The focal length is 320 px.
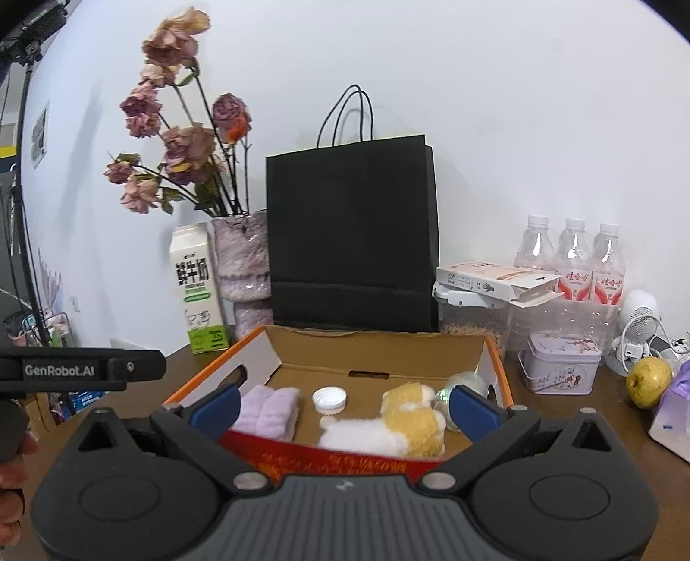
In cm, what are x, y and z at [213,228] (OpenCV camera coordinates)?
(-23.8, -14.9, 52.7)

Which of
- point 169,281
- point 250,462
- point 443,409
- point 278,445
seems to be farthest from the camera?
point 169,281

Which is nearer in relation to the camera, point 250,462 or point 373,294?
point 250,462

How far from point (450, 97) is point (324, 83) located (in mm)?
222

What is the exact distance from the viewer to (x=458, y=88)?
0.387 meters

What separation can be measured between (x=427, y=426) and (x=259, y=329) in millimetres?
292

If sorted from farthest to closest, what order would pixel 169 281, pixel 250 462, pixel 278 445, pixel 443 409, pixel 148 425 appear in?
pixel 169 281 > pixel 443 409 > pixel 250 462 > pixel 278 445 > pixel 148 425

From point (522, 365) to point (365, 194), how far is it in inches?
12.72

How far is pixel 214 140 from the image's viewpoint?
16.15 inches

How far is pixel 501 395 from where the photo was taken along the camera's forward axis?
27.7 cm

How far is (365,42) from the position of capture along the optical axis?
406mm

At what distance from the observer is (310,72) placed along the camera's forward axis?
460 millimetres

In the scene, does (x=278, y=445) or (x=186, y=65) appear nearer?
(x=278, y=445)

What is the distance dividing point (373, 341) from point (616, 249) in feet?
1.312

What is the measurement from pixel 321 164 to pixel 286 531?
440 mm

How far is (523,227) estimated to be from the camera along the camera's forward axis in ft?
1.407

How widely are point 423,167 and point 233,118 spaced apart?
0.845ft

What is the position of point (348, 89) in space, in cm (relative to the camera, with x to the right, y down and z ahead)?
(0.4, -37.9, 45.1)

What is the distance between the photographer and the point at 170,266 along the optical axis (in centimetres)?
75.6

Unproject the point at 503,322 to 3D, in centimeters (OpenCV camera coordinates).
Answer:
(20.8, 1.4, 39.0)

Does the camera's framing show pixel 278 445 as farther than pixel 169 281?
No

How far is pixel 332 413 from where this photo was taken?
37.0 cm

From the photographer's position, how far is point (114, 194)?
0.775 m
